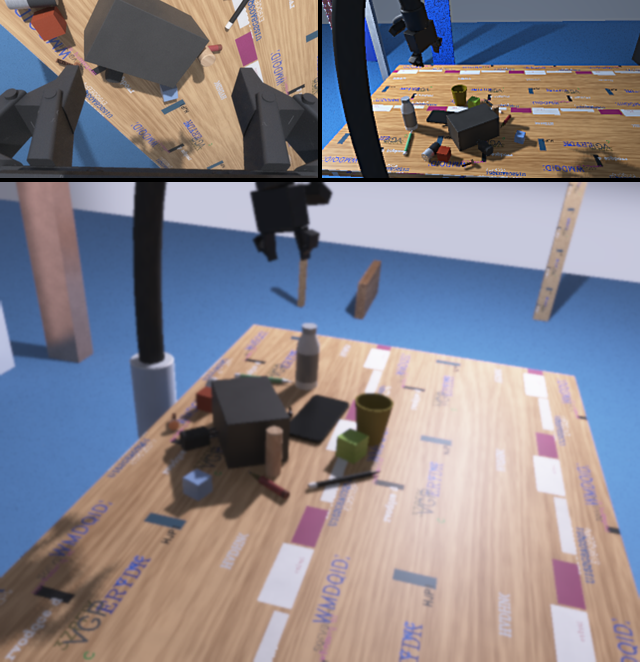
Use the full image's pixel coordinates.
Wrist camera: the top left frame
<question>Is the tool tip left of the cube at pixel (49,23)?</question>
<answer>no</answer>
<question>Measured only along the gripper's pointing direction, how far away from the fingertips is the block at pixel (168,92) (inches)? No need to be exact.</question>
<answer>10</answer>
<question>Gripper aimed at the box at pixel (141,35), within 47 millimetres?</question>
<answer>no</answer>
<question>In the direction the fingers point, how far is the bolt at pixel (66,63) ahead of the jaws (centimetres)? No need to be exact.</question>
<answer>23</answer>
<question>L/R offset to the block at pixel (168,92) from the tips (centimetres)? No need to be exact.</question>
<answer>2 right</answer>
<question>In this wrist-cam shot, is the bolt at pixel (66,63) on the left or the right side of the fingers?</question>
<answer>left</answer>
